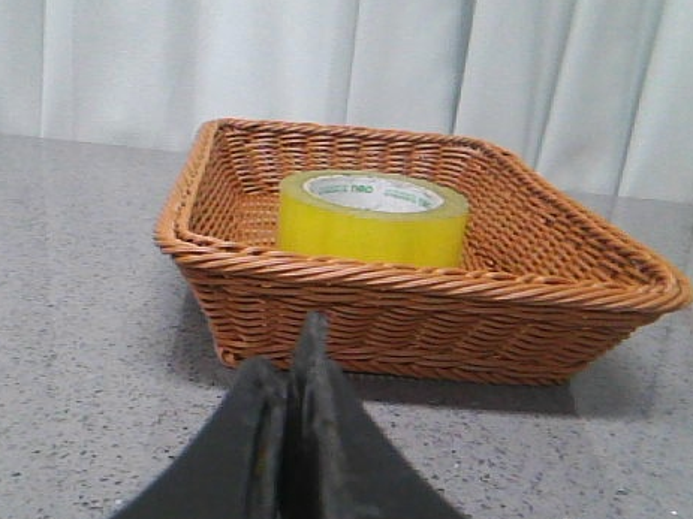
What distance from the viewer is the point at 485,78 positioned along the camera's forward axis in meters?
0.76

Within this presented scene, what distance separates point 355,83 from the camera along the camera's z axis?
757 millimetres

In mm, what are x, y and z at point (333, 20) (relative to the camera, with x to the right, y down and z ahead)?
(-14, -240, 732)

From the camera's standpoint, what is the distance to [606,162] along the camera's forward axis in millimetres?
823

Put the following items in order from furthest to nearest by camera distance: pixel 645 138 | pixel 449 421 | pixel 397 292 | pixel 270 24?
pixel 645 138, pixel 270 24, pixel 449 421, pixel 397 292

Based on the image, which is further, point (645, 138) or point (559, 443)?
point (645, 138)

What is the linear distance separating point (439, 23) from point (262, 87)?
190 millimetres

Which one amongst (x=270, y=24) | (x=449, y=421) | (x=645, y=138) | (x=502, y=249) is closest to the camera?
(x=449, y=421)

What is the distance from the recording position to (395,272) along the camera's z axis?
0.30m

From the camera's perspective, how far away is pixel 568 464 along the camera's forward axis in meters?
0.31

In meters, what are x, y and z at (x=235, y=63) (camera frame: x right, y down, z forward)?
(-0.114, -0.202, 0.748)

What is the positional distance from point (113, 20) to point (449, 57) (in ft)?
1.12

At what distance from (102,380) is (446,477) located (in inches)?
6.01

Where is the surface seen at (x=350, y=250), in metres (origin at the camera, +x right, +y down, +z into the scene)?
(0.002, -0.005, 0.389)

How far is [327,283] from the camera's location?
0.980 feet

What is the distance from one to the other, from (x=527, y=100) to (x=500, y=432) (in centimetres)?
52.9

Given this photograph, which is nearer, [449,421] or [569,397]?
[449,421]

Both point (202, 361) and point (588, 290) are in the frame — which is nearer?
point (588, 290)

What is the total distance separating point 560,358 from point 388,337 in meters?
0.08

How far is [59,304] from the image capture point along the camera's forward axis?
38.7 centimetres

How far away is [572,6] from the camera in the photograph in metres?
0.75

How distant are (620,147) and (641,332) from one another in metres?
0.42

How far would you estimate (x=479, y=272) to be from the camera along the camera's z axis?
0.31 metres
